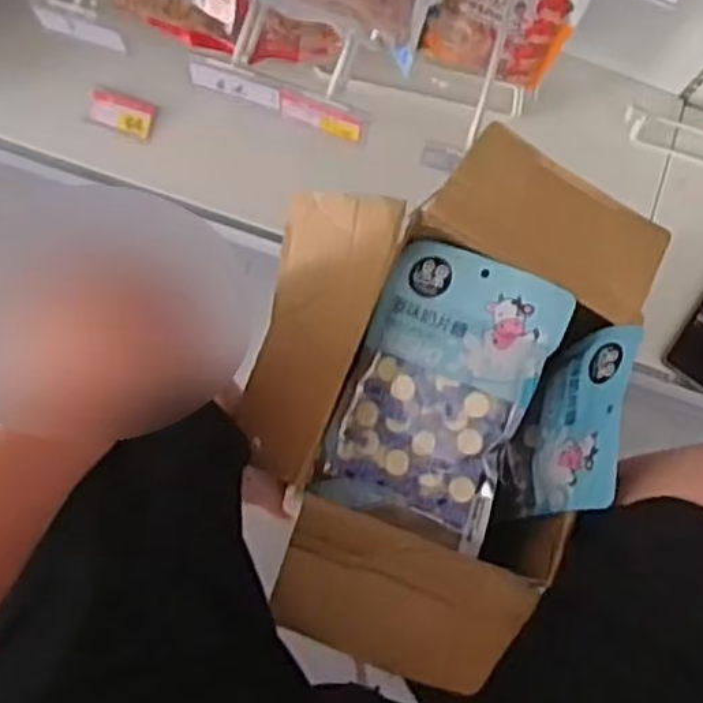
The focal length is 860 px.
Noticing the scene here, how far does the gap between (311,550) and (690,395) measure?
0.609 m

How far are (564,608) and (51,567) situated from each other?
0.342 m

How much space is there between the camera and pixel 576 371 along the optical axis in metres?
0.726

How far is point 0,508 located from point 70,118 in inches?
30.89

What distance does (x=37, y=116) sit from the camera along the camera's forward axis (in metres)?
1.107

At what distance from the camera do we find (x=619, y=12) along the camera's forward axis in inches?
38.16

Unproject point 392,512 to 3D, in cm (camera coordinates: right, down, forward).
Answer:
(3.6, 13.8, 72.6)

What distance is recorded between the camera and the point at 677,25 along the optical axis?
3.093 feet

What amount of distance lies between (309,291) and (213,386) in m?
0.160

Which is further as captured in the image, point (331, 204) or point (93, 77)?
point (93, 77)

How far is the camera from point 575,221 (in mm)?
707

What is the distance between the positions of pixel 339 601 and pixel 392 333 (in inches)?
8.97

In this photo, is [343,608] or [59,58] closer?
[343,608]

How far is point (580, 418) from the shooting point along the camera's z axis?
27.73 inches

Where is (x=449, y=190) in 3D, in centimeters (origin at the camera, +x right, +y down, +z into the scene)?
(8.3, -13.3, 71.5)

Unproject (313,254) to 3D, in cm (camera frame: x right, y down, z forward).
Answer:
(-2.9, -7.9, 72.1)

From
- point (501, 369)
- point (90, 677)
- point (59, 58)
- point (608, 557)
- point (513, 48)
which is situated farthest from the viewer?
point (59, 58)

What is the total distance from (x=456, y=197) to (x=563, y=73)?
1.422ft

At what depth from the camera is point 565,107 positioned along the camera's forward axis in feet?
3.493

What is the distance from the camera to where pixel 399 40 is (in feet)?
2.182

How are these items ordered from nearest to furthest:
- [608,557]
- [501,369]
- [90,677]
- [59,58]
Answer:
[90,677], [608,557], [501,369], [59,58]

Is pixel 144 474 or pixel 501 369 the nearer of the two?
pixel 144 474

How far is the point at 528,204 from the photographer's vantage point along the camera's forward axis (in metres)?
0.710
